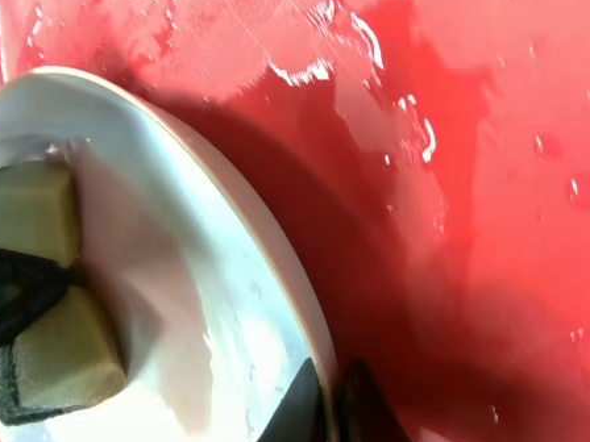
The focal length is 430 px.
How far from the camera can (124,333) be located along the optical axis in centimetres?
14.9

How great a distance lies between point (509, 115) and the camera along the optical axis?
72 mm

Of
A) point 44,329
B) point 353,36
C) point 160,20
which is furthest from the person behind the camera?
point 44,329

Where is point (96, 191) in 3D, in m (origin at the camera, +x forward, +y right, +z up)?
(0.142, -0.062, 0.009)

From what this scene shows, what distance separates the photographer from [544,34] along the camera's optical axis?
0.07 metres

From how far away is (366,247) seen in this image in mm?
93

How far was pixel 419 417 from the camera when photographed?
9.1cm

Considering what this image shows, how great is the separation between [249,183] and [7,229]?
0.295ft

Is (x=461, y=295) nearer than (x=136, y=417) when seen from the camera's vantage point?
Yes

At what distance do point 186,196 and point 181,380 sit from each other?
0.06 meters

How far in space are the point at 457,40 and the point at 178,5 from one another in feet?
0.26

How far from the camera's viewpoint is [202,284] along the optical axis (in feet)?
0.39

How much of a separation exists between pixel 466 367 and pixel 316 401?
0.107 ft

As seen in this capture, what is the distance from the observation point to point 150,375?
0.14 meters

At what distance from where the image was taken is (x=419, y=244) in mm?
85

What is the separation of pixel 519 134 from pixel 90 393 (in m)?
0.15

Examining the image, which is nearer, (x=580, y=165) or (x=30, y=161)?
(x=580, y=165)

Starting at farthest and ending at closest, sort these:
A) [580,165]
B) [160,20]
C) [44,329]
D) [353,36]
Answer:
1. [44,329]
2. [160,20]
3. [353,36]
4. [580,165]

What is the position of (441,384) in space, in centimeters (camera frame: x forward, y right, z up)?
(8.7, 3.1, -3.4)

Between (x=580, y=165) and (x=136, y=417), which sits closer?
(x=580, y=165)

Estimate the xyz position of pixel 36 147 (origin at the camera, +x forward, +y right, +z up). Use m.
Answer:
(0.150, -0.086, 0.024)

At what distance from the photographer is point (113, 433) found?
0.531ft

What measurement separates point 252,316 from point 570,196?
0.07 meters
